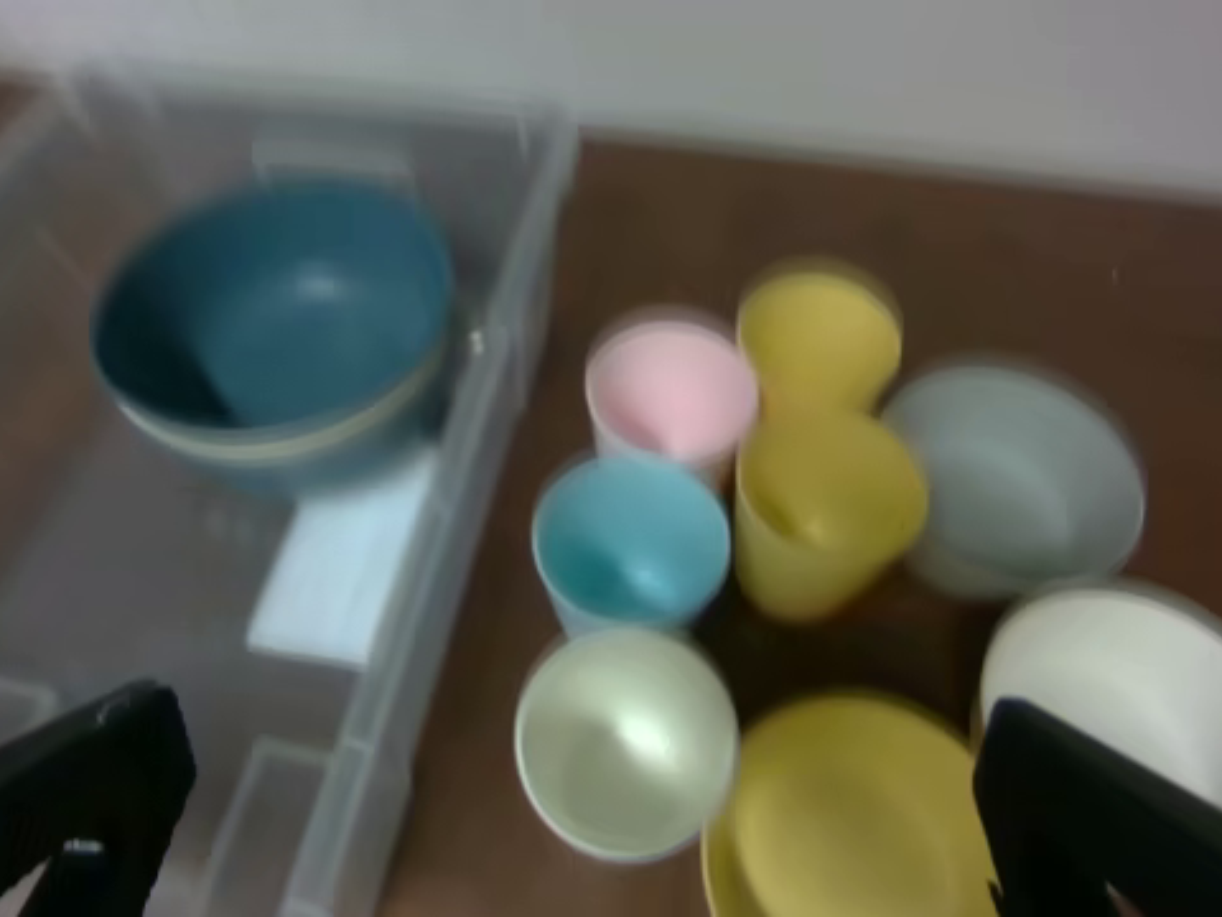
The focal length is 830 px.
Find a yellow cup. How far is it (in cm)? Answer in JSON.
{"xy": [828, 480], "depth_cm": 36.9}
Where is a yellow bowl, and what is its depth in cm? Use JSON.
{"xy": [846, 836], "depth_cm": 33.7}
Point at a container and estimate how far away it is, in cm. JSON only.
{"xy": [14, 564], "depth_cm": 41.3}
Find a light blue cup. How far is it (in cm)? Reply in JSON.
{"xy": [632, 531], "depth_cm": 37.9}
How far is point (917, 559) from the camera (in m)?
0.392
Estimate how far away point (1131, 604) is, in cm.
34.4
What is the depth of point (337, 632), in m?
0.388
